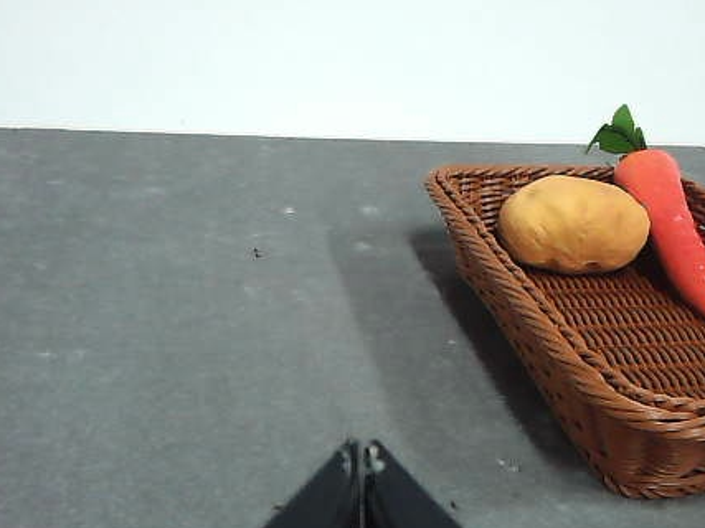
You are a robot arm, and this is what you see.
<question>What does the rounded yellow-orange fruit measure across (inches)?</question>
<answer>2.3 in</answer>
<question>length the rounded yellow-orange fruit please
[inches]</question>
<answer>3.6 in</answer>
